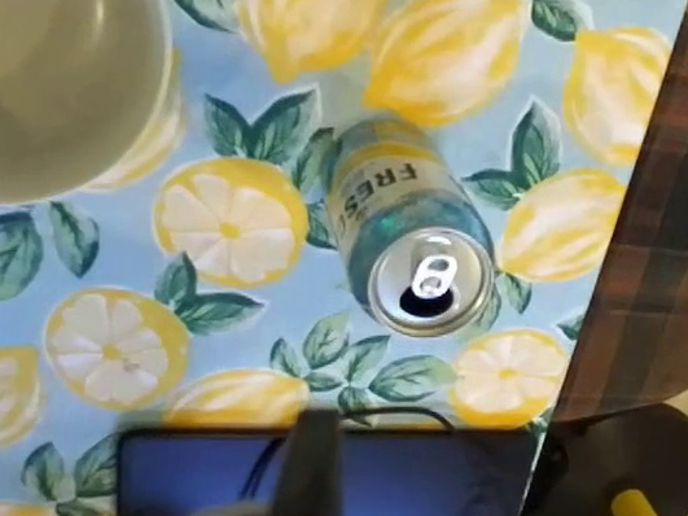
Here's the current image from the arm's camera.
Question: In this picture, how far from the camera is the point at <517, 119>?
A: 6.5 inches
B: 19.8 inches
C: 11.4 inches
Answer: B

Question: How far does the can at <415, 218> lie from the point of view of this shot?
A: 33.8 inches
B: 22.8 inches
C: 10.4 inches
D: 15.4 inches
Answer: D

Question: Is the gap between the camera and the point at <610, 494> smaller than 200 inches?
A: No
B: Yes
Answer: B

